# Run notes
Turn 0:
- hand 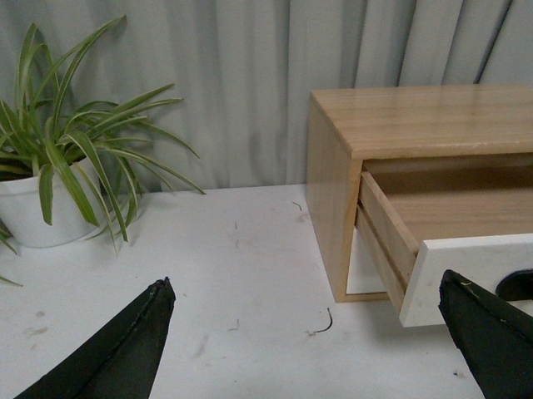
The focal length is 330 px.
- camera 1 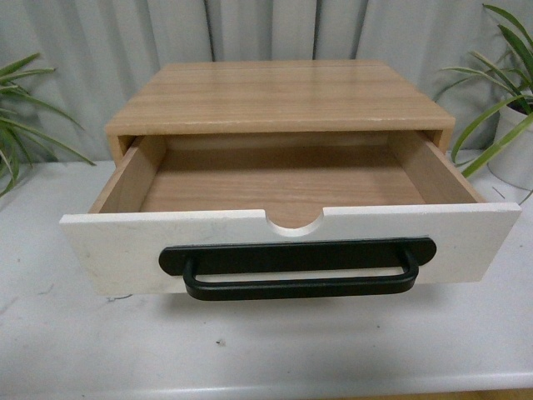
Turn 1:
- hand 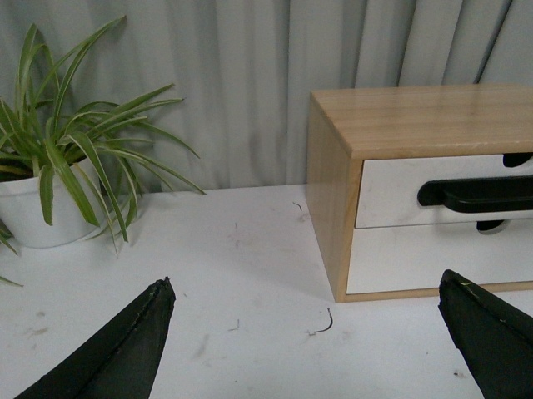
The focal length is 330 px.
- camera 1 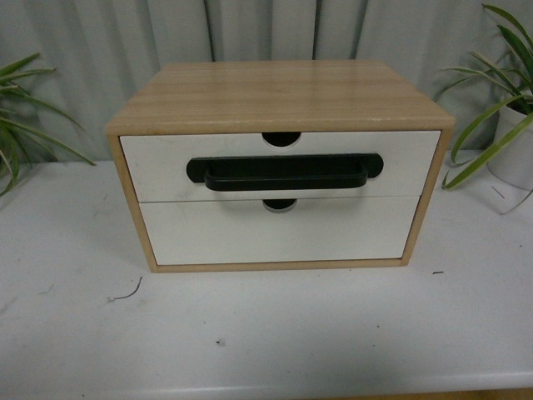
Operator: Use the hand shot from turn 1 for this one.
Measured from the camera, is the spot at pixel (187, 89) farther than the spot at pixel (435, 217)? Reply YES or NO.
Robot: YES
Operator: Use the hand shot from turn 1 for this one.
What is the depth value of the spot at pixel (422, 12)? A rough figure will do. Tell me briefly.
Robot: About 500 mm from the camera.
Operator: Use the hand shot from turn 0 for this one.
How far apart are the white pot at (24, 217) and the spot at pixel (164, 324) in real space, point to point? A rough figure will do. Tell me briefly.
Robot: About 517 mm, straight-line.
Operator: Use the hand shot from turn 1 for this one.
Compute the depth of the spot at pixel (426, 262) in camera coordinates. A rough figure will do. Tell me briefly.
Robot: I'd estimate 386 mm.
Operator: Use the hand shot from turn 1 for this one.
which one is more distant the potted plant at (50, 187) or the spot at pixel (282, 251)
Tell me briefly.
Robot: the spot at pixel (282, 251)
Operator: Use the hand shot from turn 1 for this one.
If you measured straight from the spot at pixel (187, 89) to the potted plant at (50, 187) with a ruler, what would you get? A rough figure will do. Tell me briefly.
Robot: About 282 mm apart.
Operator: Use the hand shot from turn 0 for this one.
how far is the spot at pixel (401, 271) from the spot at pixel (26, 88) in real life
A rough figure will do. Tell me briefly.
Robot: It comes to 598 mm.
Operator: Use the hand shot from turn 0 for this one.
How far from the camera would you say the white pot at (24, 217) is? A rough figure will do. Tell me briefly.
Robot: 490 mm.
